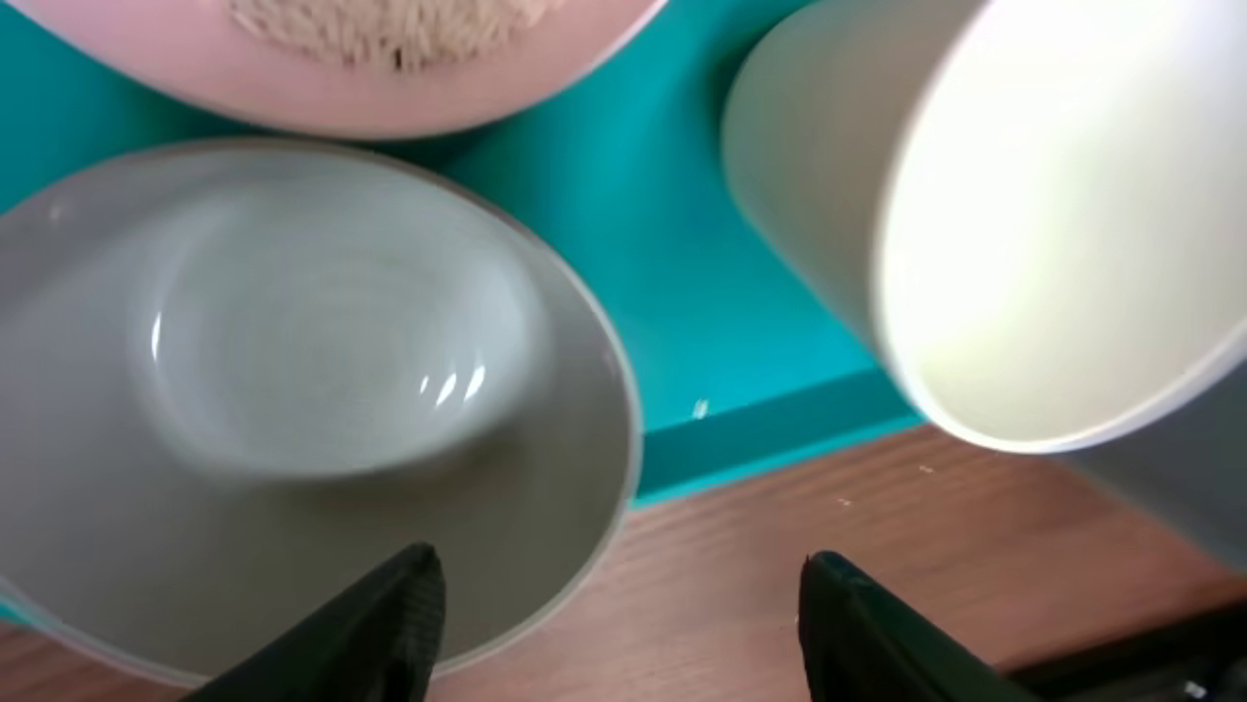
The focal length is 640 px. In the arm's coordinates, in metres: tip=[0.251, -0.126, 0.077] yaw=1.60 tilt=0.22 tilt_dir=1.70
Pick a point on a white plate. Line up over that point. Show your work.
White plate: at (166, 562)
Spot straight below the gripper: (569, 400)
Error right in the picture ~ -0.091 m
Error up in the picture ~ -0.029 m
Picture right, in the arm's axes = (cos(yaw), sin(yaw)) = (cos(1.60), sin(1.60)) = (-0.029, 1.000)
Picture up, in the arm's axes = (-sin(yaw), cos(yaw)) = (-1.000, -0.029)
Move = error right * picture right + error up * picture up = -0.091 * (-0.029, 1.000) + (-0.029) * (-1.000, -0.029) = (0.032, -0.090) m
Goal = tip + move = (0.251, -0.126) + (0.032, -0.090) = (0.283, -0.216) m
Distance to move = sqrt(0.032**2 + (-0.090)**2) = 0.096 m
Lined up before moving (within 0.02 m)? 0.096 >= 0.02, so no
